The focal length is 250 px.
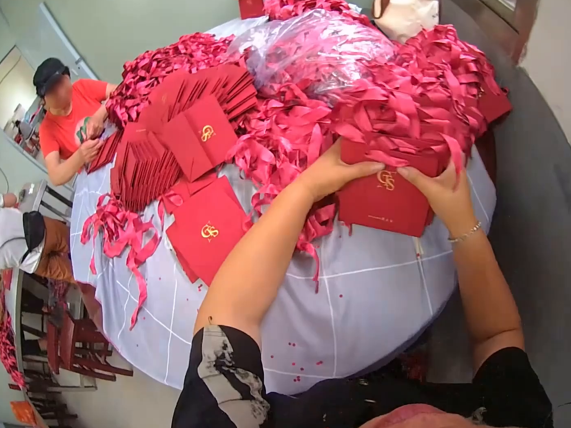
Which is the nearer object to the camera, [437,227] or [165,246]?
[437,227]

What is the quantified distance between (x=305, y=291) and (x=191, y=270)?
0.718ft

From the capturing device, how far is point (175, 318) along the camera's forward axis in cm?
42.0

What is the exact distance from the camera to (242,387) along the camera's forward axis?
0.651 ft

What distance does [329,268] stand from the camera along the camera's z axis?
38.4 centimetres

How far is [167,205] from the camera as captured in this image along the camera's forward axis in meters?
0.518

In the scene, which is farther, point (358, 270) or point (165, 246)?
point (165, 246)

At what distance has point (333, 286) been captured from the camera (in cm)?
37.5

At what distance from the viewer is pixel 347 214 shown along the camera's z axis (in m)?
0.404

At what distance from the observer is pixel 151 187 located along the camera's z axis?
1.730 feet

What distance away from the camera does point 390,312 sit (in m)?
0.331

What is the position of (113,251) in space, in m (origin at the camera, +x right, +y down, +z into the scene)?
(-0.435, 0.095, 0.515)

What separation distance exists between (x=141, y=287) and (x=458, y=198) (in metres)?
0.597

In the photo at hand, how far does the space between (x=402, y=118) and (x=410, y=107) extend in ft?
0.091

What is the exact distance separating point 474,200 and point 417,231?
14.4 cm

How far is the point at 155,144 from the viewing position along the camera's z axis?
531 millimetres

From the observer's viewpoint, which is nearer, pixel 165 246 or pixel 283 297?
pixel 283 297

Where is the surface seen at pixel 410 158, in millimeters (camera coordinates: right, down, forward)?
(163, -73, 296)

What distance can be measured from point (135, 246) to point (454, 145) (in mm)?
624

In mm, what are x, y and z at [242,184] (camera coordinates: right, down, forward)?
(-87, -57, 494)

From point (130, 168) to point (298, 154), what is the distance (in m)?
0.400
